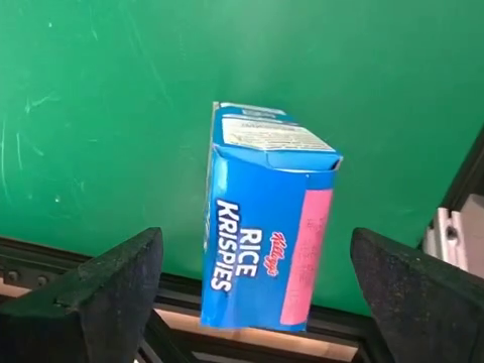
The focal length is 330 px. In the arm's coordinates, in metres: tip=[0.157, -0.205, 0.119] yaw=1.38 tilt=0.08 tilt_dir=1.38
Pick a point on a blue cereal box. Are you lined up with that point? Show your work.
Blue cereal box: at (267, 218)
Going straight down, the gripper lands at: (258, 241)
Error right in the image ≈ 0.001 m
Error up in the image ≈ 0.011 m
Image right, in the arm's axes = (cos(yaw), sin(yaw)) = (cos(1.38), sin(1.38)) = (0.190, 0.982)
Image up, in the arm's axes = (-sin(yaw), cos(yaw)) = (-0.982, 0.190)
Move = error right × image right + error up × image up = 0.001 × (0.190, 0.982) + 0.011 × (-0.982, 0.190) = (-0.011, 0.003) m
Target = tip + move = (0.157, -0.205) + (-0.011, 0.003) = (0.146, -0.202) m
Length of the move = √((-0.011)² + 0.003²) = 0.011 m
Lined up (within 0.02 m)? 0.011 < 0.02, so yes
